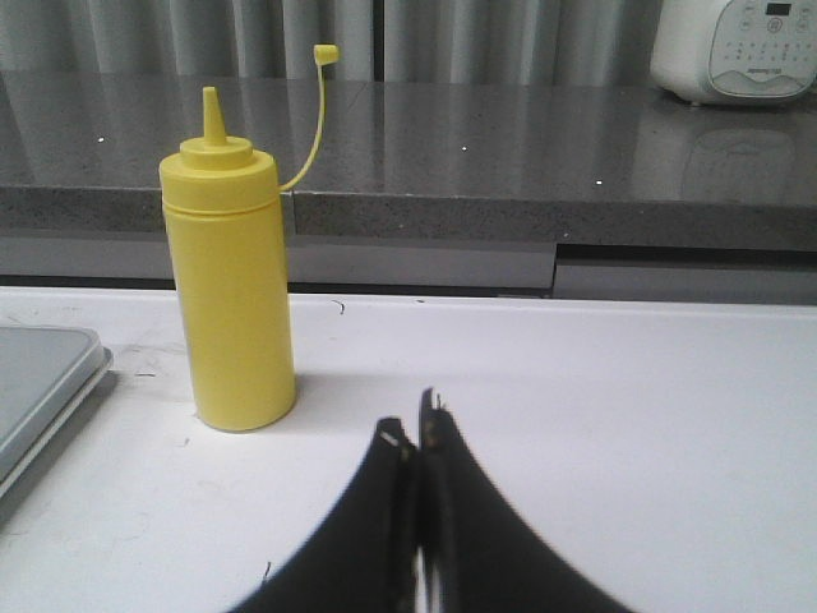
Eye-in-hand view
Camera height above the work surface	25.3 centimetres
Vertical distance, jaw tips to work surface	17.3 centimetres
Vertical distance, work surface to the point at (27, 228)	5.7 centimetres
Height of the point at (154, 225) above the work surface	6.4 centimetres
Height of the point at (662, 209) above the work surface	8.9 centimetres
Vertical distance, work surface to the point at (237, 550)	0.0 centimetres
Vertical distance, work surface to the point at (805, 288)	1.5 centimetres
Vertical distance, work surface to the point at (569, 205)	9.0 centimetres
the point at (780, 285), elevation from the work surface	1.7 centimetres
